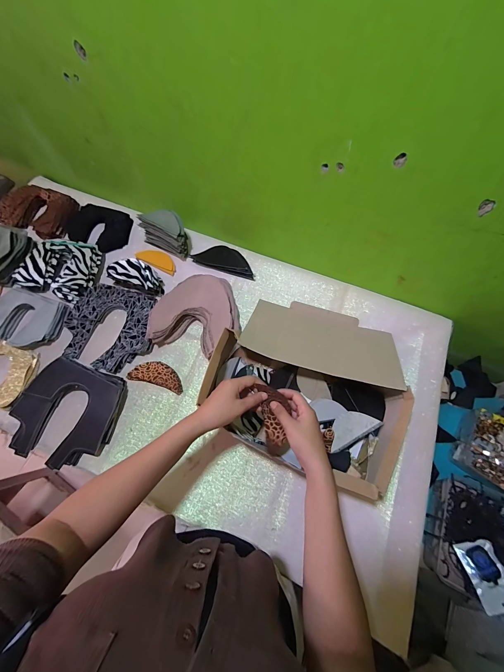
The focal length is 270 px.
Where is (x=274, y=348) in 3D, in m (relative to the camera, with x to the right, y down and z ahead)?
(0.044, 0.024, 0.539)

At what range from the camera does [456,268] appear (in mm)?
537

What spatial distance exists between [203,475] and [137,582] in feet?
0.988

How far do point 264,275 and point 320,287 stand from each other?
14.3 cm

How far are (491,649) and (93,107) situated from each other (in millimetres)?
1253

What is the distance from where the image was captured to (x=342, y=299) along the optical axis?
66.2 cm

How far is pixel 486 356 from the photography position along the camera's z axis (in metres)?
0.700

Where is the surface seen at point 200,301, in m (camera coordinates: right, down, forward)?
(-0.114, -0.078, 0.610)

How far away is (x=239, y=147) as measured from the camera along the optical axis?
1.631ft

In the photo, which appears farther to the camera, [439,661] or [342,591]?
[439,661]

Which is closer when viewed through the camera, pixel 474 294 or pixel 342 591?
pixel 342 591

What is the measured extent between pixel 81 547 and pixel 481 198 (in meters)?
0.703

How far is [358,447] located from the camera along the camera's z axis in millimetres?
525

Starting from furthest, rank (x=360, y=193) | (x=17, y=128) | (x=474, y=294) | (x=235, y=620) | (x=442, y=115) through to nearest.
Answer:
(x=17, y=128), (x=474, y=294), (x=360, y=193), (x=442, y=115), (x=235, y=620)

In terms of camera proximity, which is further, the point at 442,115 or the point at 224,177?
the point at 224,177

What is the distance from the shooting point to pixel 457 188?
40.6 centimetres

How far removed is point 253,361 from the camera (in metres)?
0.596

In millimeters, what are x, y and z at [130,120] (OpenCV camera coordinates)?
(-240, -427, 541)

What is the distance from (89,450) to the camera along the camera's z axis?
516 mm

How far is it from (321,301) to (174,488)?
505 mm

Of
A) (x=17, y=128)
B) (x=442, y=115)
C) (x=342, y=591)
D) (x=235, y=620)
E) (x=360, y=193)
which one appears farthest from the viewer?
(x=17, y=128)

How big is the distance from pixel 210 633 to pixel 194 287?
1.777ft

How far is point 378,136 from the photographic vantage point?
403mm
